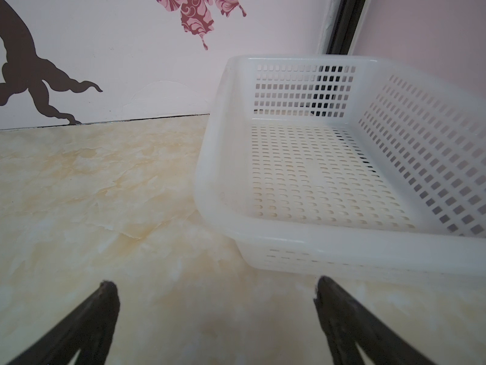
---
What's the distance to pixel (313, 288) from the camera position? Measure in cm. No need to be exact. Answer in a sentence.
From where the picture was taken, pixel (313, 288) is about 19 centimetres away.
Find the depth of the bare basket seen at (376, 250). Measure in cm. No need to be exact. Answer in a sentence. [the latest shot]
In camera coordinates, the bare basket seen at (376, 250) has a depth of 10 centimetres.
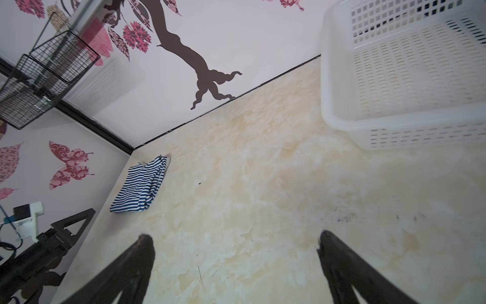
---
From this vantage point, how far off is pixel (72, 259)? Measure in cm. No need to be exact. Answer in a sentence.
In this image, the depth of pixel (72, 259) is roughly 62 centimetres.
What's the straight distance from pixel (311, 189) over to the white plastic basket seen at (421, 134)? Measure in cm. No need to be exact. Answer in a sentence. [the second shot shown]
The 3D distance between pixel (311, 189) and the white plastic basket seen at (421, 134) comes to 15 centimetres.
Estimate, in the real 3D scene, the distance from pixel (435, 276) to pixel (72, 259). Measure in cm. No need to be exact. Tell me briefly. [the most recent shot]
distance from pixel (435, 276) to pixel (72, 259) is roughly 96 centimetres
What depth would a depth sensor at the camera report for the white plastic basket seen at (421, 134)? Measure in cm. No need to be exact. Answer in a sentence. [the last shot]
The camera's distance to the white plastic basket seen at (421, 134) comes out to 20 centimetres.
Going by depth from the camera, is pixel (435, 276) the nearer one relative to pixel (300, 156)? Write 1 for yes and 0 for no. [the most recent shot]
1
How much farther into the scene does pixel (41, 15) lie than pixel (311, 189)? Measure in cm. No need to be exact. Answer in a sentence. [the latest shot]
The distance from the camera to pixel (41, 15) exceeds that to pixel (311, 189) by 21 centimetres.
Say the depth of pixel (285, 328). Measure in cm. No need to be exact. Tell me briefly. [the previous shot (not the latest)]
Pixel (285, 328) is at a depth of 17 centimetres.
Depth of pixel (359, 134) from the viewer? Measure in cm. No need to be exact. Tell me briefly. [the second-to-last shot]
The camera depth at pixel (359, 134) is 37 centimetres.
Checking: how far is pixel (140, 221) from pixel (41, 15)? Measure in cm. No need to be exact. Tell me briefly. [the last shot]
Pixel (140, 221) and pixel (41, 15) sit about 64 centimetres from each other.
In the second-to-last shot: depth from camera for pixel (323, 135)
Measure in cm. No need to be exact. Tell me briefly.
Pixel (323, 135) sits 37 centimetres from the camera.
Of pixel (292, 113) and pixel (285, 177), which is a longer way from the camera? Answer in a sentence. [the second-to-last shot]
Between pixel (292, 113) and pixel (285, 177), the more distant from the lens is pixel (292, 113).
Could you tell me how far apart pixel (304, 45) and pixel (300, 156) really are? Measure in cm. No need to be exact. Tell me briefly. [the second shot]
The straight-line distance between pixel (304, 45) and pixel (300, 156) is 36 centimetres.
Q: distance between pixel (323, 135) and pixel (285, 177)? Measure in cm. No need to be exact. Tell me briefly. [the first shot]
Pixel (323, 135) and pixel (285, 177) sit about 14 centimetres from each other.
